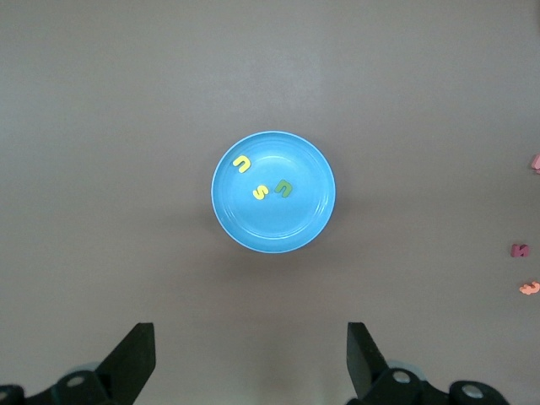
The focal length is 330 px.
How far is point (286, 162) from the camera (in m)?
0.529
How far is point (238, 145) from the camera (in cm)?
51.0
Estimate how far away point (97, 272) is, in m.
0.573
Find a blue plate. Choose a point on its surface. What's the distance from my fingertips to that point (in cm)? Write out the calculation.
Where the fingertips would meet: at (252, 329), depth ≈ 16.4 cm
Blue plate: at (273, 229), depth ≈ 55.0 cm
Forward = object depth − fingertip depth = 55.0 − 16.4 = 38.6 cm
Right of the fingertips ≈ 1.2 cm
Down from the fingertips ≈ -2.3 cm
Total distance = √(forward² + right² + down²) = √(38.6² + 1.2² + (-2.3)²) = 38.7 cm
